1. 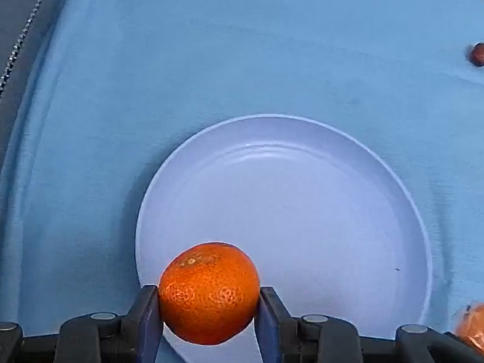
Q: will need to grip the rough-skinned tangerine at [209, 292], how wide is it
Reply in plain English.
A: I'd say 0.031 meters.
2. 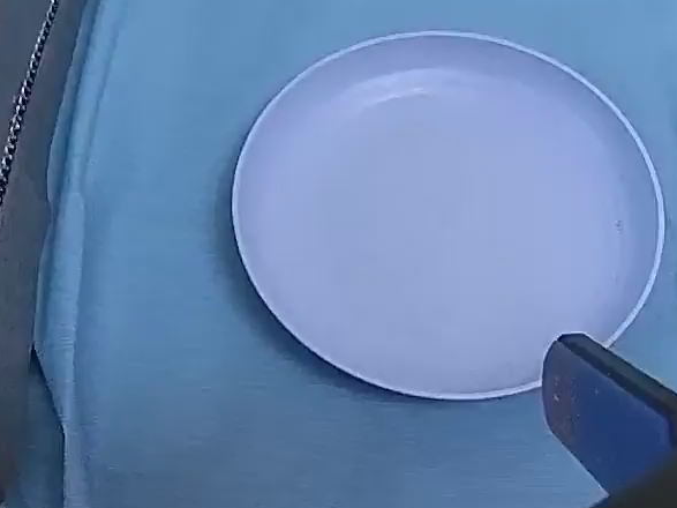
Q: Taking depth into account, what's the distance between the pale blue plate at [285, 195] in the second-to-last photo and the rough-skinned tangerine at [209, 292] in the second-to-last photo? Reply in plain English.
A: Just about 0.192 meters.
